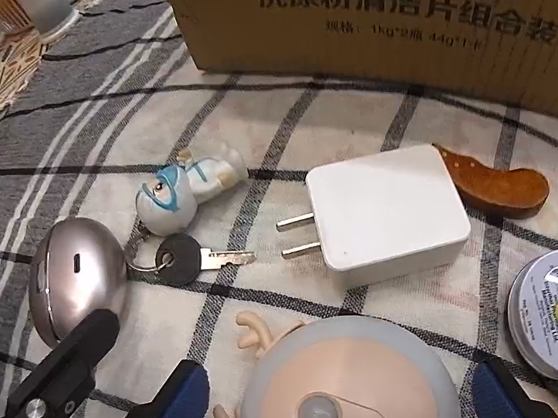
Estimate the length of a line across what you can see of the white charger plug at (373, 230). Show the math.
True span ~ 4.7 cm
Edge pixels: (357, 157), (385, 279)
Span in the image = sqrt((385 - 357)**2 + (279 - 157)**2) = 125 px
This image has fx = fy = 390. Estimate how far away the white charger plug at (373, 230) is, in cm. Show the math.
Distance from the camera = focal length * true span / span in the image = 390 * 4.7 / 125 = 14.7 cm
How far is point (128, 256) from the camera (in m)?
0.163
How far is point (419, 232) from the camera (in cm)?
13.3
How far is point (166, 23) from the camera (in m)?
0.235
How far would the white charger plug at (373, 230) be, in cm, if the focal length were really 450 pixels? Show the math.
Distance from the camera = focal length * true span / span in the image = 450 * 4.7 / 125 = 16.9 cm
